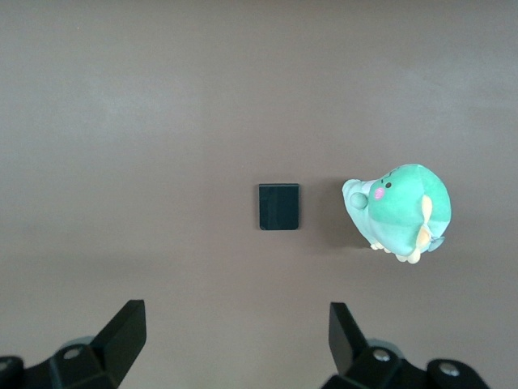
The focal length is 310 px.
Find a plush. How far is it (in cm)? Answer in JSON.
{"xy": [400, 211], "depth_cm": 40.1}
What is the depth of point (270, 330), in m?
0.615
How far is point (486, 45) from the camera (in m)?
0.528
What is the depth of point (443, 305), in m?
0.598
